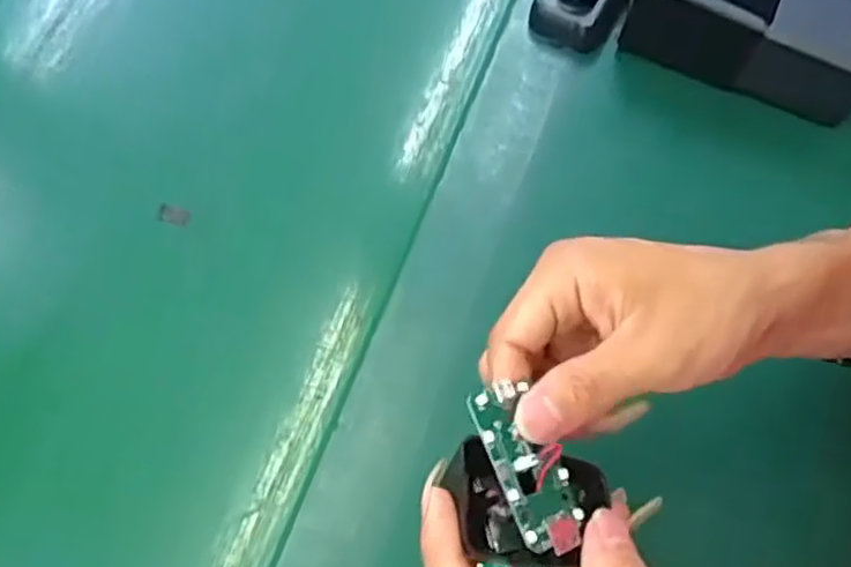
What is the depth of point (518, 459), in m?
0.269
